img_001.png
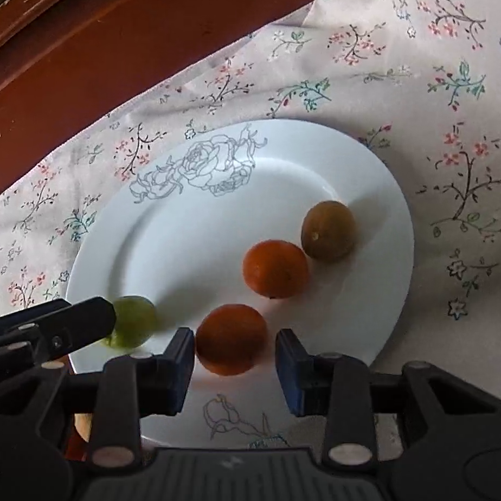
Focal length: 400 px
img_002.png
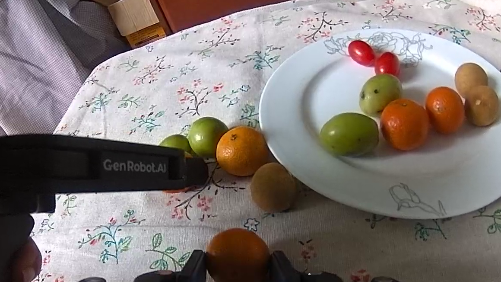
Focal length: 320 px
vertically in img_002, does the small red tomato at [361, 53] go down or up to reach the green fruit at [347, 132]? down
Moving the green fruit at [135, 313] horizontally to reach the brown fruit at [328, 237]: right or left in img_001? right
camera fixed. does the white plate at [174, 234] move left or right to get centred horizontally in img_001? right
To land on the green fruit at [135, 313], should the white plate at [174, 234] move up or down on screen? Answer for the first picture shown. down
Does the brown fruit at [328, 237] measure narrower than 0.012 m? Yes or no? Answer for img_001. No
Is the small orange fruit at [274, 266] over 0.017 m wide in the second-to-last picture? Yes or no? Yes
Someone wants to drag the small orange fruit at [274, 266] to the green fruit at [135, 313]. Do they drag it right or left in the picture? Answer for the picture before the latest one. left
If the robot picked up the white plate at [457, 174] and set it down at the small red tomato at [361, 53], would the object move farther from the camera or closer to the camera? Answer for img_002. farther
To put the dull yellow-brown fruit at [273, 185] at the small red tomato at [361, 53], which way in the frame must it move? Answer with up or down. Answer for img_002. up
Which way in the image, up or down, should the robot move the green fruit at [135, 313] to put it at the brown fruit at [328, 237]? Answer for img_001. up
